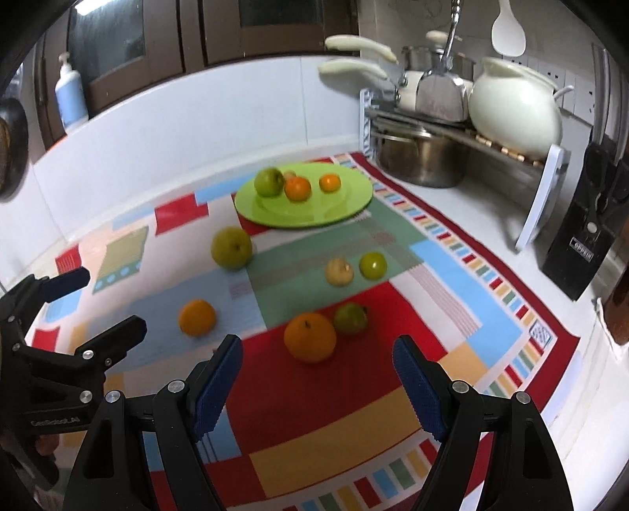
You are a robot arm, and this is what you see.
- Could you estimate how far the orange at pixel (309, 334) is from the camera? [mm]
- 171 mm.
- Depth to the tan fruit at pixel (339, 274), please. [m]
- 0.233 m.
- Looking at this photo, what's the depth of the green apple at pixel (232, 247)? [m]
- 0.246 m.
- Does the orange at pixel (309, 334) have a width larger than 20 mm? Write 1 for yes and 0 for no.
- 1
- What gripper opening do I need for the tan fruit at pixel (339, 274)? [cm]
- 2.8 cm.
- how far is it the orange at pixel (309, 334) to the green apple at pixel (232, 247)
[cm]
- 13.3 cm.
